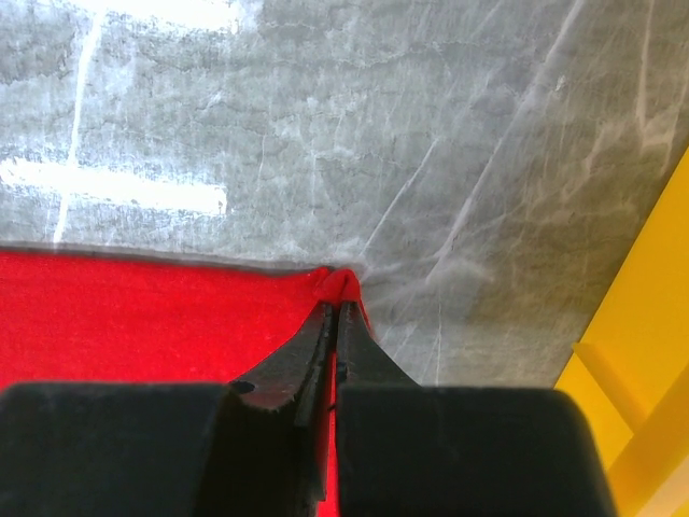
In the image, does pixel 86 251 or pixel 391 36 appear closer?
pixel 391 36

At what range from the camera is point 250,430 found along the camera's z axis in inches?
1.66

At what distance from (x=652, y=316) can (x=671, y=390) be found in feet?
0.10

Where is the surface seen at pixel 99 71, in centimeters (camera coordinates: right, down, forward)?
(-6.9, -5.0, 11.4)

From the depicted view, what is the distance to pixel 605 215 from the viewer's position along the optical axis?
13.5 centimetres

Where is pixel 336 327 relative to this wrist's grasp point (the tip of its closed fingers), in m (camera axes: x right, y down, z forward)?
(0.001, 0.002, -0.029)

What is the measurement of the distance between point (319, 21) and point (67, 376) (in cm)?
16.3

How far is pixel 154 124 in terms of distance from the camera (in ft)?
0.40

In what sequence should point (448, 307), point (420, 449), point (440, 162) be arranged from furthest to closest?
point (448, 307), point (440, 162), point (420, 449)

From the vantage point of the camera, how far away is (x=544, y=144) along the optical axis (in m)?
0.12

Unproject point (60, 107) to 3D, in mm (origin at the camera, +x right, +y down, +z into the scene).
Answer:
(-82, -42, 118)

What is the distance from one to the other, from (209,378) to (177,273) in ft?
0.16

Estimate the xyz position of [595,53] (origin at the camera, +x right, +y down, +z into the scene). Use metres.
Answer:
(0.065, -0.054, 0.112)

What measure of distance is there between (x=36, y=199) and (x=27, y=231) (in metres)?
0.01

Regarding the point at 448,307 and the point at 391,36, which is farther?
the point at 448,307

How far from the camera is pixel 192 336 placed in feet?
0.52

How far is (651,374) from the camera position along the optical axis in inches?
4.57

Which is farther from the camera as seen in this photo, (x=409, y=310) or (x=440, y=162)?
(x=409, y=310)

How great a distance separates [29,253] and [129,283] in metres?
0.03

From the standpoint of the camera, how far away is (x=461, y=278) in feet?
0.48

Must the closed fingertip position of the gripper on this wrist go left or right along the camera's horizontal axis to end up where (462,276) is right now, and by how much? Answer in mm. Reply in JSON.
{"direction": "right", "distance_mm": 43}

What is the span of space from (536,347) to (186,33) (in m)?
0.15

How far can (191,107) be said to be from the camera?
0.12m

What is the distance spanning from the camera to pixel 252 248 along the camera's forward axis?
0.14 m

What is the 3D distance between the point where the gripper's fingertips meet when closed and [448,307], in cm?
3.9

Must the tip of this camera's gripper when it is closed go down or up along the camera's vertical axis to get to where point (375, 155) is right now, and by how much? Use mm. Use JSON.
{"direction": "up", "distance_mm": 48}

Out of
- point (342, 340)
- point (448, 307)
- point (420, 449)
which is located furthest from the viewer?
point (448, 307)
